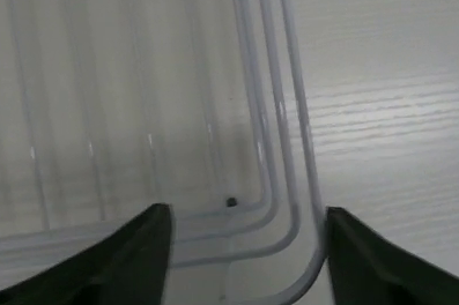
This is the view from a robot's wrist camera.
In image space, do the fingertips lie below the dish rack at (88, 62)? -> yes
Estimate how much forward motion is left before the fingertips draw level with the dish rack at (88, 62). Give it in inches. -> ~4.6 inches
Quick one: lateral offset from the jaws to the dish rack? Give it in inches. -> 3.3 inches left
